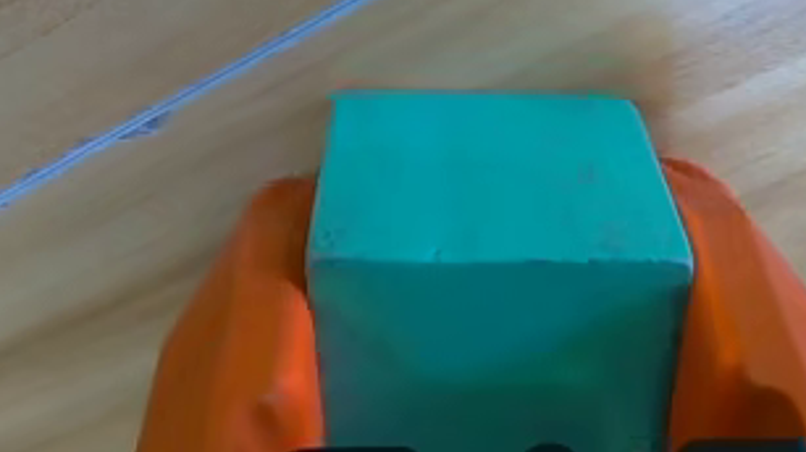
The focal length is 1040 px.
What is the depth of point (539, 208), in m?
0.12
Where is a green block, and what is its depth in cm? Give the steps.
Pixel: (500, 245)
Edges: (308, 285), (689, 285)
Apparent size = 689 - 308 = 381 px
Physical size: about 4.1 cm
Distance = focal length * physical size / apparent size = 1040 * 4.1 / 381 = 11.2 cm
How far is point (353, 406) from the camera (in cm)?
11.9
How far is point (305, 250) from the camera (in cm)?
11.9
